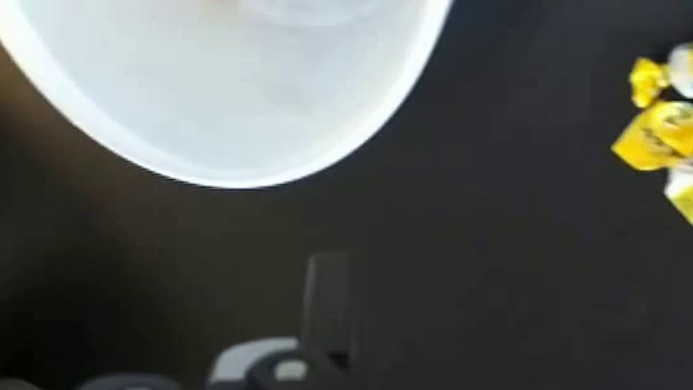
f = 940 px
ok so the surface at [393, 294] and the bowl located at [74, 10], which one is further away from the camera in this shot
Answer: the surface at [393, 294]
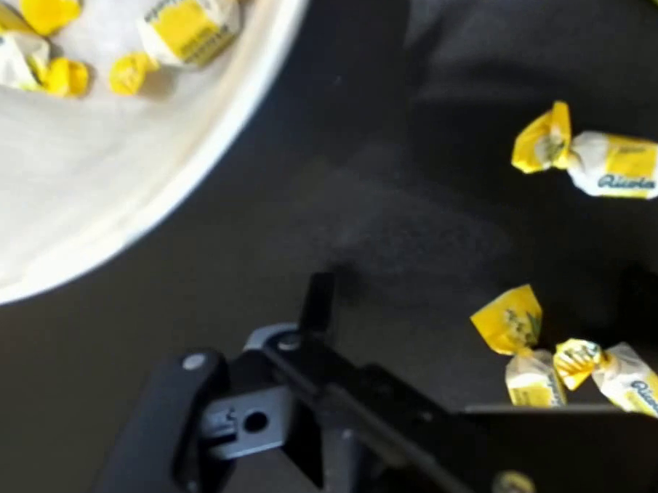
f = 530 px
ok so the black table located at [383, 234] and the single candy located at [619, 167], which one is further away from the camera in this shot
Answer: the black table
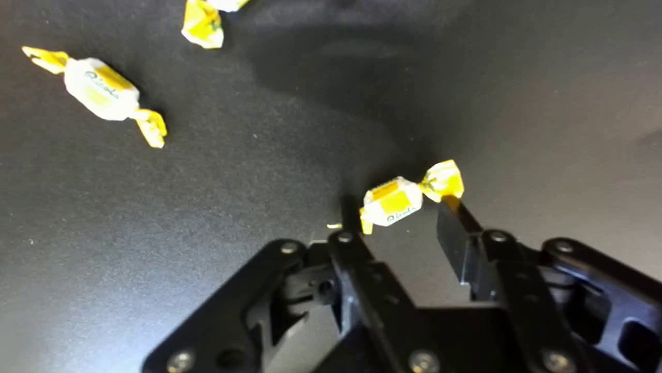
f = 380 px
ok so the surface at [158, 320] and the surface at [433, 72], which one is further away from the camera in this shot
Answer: the surface at [158, 320]
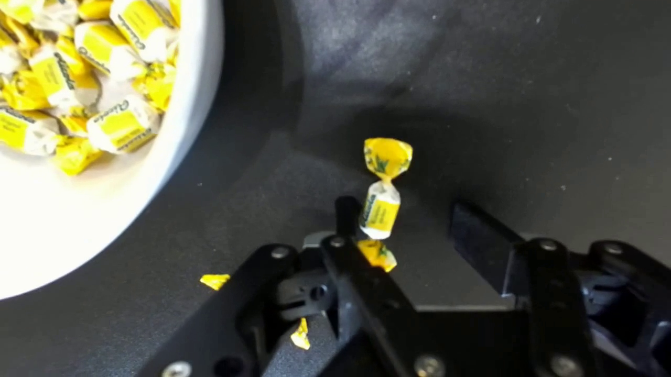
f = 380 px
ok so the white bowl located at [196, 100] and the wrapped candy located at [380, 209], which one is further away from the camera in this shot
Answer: the wrapped candy
